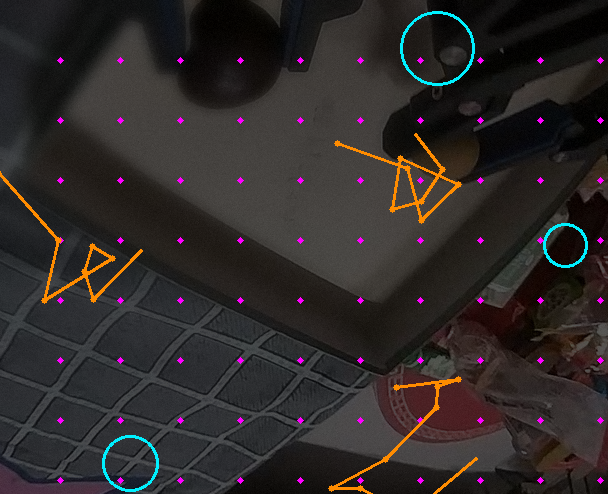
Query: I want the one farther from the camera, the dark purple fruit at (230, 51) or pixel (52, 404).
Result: pixel (52, 404)
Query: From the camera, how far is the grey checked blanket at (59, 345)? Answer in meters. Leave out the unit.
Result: 0.232
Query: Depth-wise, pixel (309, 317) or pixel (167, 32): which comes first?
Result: pixel (167, 32)
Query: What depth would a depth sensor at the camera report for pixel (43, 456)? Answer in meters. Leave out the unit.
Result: 0.284
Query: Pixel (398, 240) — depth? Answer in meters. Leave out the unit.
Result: 0.254
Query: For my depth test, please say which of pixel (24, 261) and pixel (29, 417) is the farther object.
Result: pixel (29, 417)
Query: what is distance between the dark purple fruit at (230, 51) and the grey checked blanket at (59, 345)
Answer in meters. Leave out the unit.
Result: 0.192
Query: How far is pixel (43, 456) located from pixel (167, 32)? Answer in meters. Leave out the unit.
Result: 0.306
